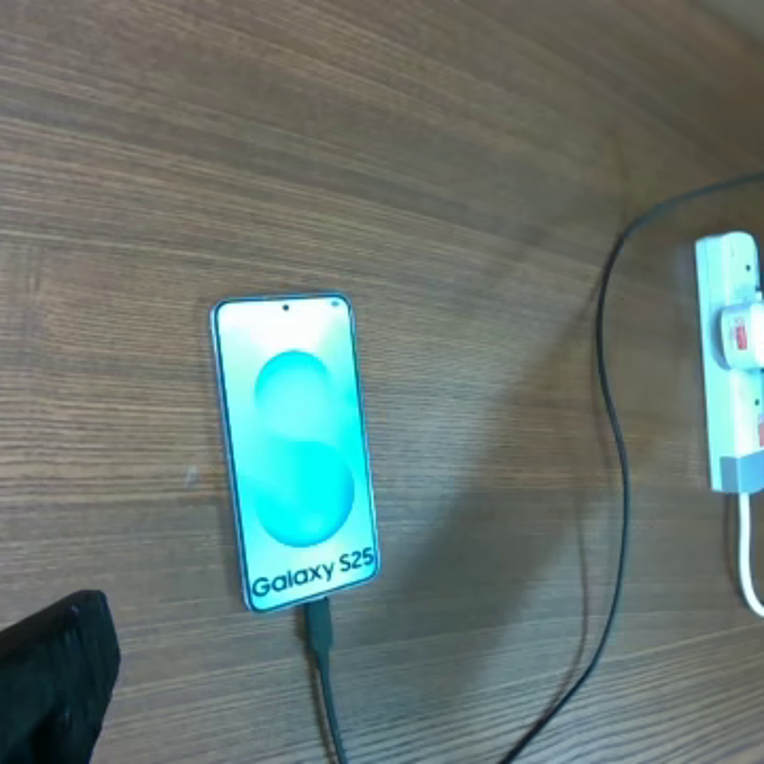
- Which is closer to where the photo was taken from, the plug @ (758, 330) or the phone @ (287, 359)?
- the phone
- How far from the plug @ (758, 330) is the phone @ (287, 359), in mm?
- 349mm
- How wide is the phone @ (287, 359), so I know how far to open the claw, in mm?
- 69mm
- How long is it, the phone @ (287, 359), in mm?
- 147mm
